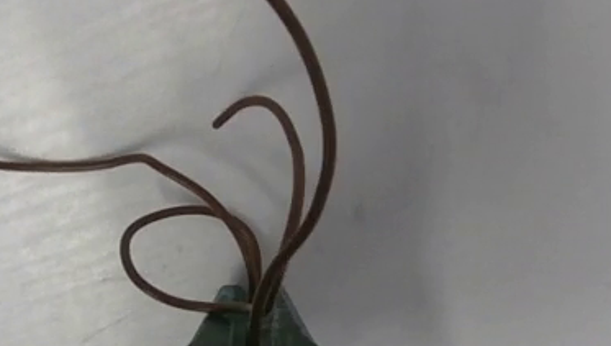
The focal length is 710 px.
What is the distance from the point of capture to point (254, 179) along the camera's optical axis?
0.433 ft

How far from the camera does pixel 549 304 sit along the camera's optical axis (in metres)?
0.142

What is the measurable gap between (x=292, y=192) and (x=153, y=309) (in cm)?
3.8

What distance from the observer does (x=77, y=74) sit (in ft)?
0.411

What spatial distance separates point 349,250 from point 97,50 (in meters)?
0.060

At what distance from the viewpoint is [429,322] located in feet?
0.467

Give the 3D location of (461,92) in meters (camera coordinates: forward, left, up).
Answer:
(0.128, -0.027, 0.014)

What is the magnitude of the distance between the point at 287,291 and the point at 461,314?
35mm

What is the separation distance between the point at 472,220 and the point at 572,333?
0.033 meters

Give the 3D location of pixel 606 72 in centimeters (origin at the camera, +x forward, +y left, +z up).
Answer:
(12.8, -5.2, 1.7)

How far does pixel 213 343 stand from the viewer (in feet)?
0.342

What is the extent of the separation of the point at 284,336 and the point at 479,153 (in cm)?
5.1

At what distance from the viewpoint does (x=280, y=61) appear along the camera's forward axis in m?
0.126

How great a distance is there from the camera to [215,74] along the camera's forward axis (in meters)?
0.126

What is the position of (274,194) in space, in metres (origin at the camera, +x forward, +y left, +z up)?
(0.133, 0.006, -0.004)

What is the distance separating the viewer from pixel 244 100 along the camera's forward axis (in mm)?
128

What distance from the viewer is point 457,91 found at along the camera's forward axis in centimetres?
12.8

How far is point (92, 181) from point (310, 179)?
0.041 m
